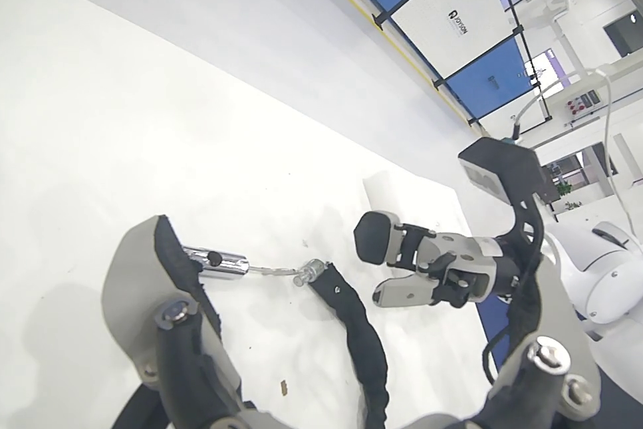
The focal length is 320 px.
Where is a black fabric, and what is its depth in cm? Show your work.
Pixel: (362, 340)
Edge pixels: (327, 265), (385, 421)
Size in pixels = √((385 - 327)² + (421 - 265)²) = 166 px
Real size ≈ 15.6 cm
Distance = focal length × real size / size in pixels = 320 × 15.6 / 166 = 30.1 cm
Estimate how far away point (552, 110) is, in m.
4.61
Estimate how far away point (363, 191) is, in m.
0.46
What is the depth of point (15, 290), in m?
0.14
